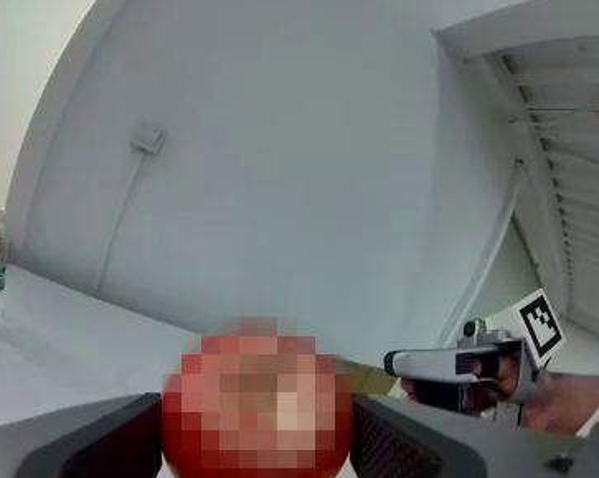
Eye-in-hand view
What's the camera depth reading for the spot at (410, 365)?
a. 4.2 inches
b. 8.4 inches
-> b
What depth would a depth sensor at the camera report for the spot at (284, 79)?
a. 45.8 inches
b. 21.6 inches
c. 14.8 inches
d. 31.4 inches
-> d
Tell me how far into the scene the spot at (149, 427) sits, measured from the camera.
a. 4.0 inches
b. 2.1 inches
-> b
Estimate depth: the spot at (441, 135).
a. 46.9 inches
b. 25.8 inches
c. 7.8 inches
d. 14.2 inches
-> a
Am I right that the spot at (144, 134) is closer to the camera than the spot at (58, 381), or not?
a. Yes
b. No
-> b
